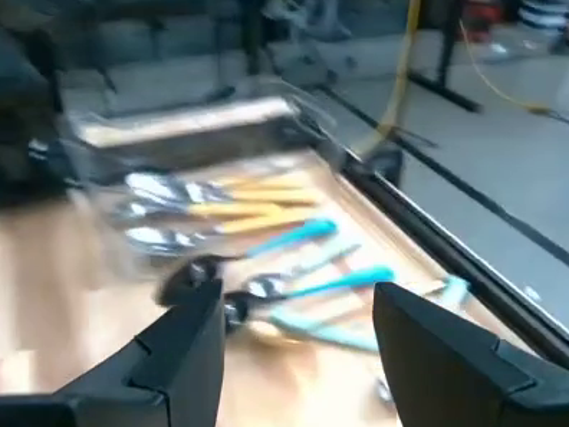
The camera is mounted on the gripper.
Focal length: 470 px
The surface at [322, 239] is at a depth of 1.5 ft.
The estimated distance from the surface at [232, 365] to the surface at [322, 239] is 0.6 ft.
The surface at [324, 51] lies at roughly 11.5 ft from the camera.
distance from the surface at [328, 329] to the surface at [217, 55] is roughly 11.0 ft
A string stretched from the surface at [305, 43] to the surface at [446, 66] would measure 3.3 ft.
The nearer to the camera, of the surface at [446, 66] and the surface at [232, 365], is the surface at [232, 365].
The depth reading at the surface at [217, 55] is 11.3 ft.
